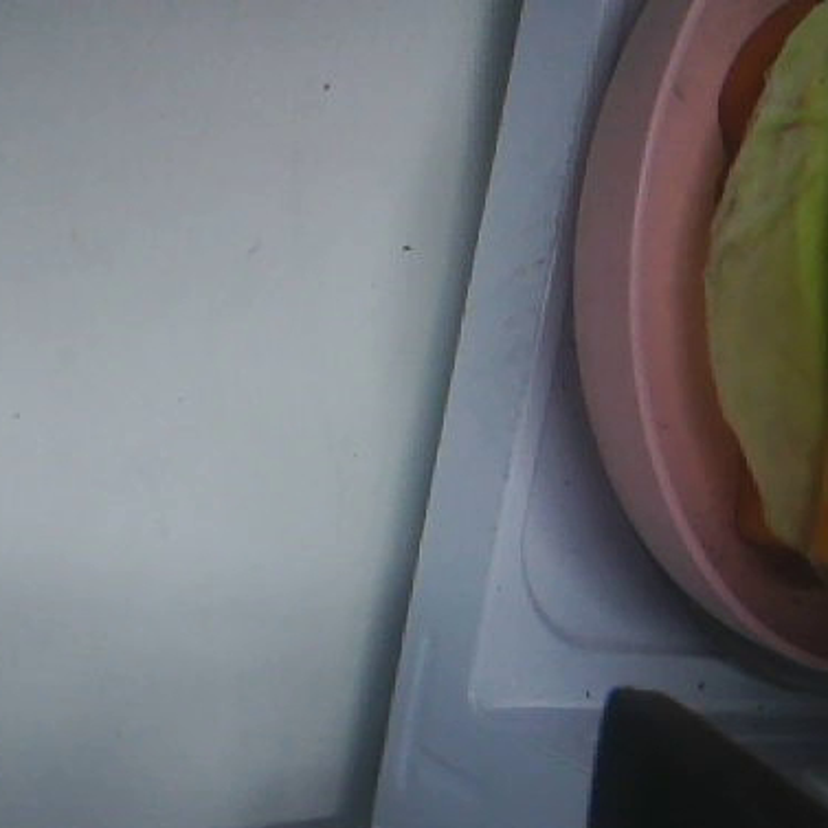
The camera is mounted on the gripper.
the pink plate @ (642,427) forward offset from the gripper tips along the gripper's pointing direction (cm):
12
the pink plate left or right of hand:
right
